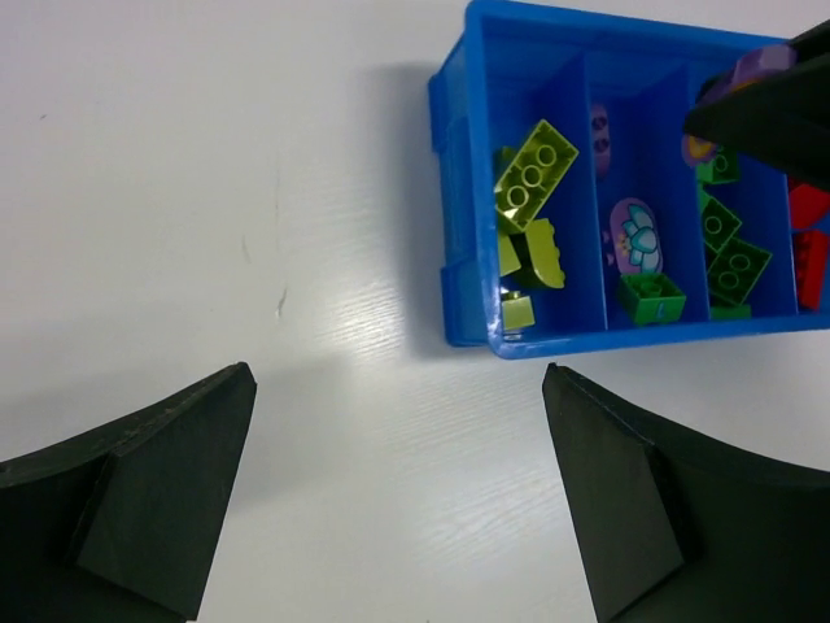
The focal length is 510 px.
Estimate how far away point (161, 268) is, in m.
0.301
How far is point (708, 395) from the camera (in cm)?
41.3
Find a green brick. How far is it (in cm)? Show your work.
Location: (546, 156)
Opposite edges: (509, 165), (550, 193)
Size in the image = √((550 − 509)² + (193 − 165)²) = 50 px
Actual size ≈ 3.1 cm
Distance from the camera = focal length × actual size / size in the image = 510 × 3.1 / 50 = 31.6 cm
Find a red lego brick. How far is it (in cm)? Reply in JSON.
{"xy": [808, 279], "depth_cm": 40.1}
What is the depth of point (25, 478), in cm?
6.9
